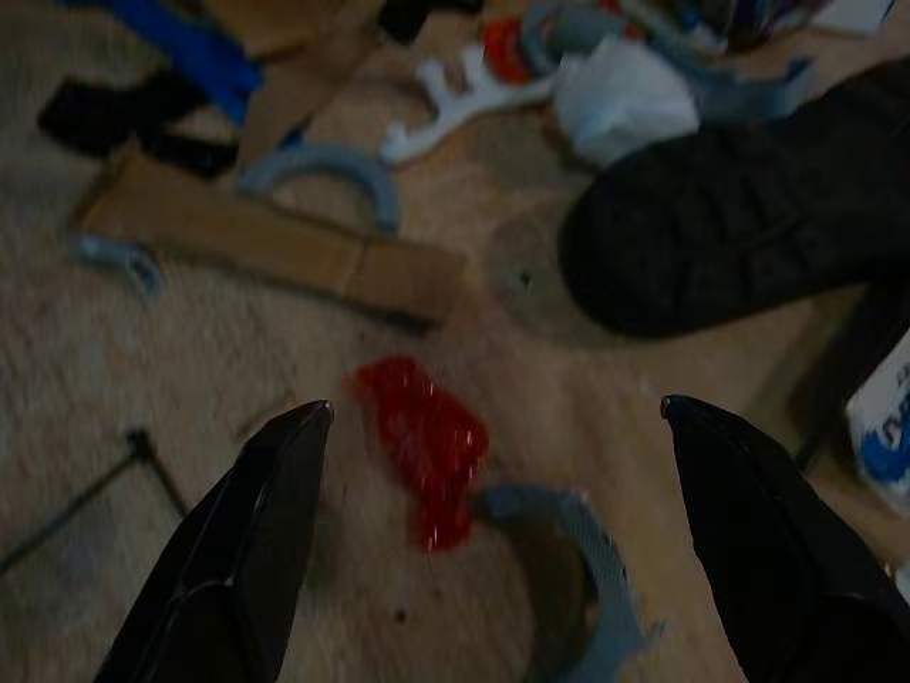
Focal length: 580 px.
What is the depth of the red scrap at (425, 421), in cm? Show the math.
Real span ≈ 6.4 cm
Edge pixels: (399, 356), (469, 531)
Span in the image = √((469 - 399)² + (531 - 356)²) = 188 px
Depth = focal length × real span / span in the image = 580 × 6.4 / 188 = 19.7 cm
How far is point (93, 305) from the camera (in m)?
0.210
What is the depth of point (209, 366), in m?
0.204
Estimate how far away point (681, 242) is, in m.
0.201
